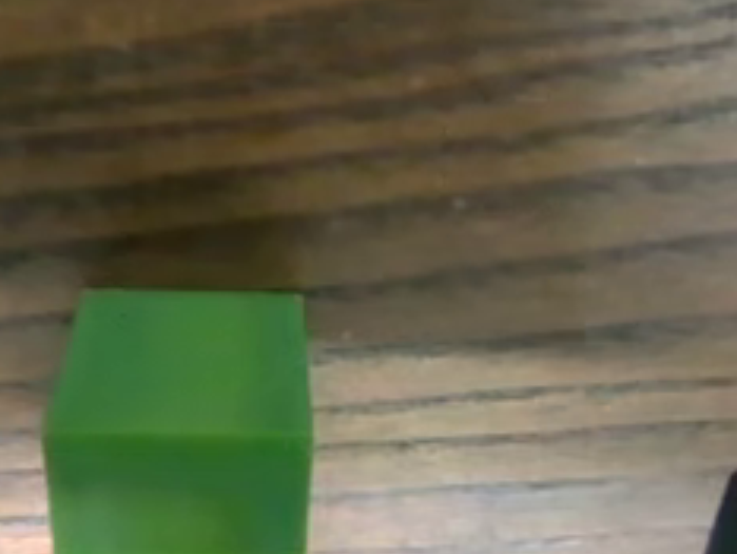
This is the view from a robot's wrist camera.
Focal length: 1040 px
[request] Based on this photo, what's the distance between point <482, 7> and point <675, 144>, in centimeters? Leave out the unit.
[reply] 2.7
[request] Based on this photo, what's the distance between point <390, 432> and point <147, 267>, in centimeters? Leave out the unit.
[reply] 3.7
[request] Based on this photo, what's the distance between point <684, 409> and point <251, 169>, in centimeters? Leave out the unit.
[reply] 6.2
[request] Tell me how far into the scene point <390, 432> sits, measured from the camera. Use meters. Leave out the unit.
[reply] 0.132
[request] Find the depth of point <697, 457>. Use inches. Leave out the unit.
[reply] 5.5
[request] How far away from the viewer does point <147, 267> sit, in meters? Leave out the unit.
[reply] 0.118
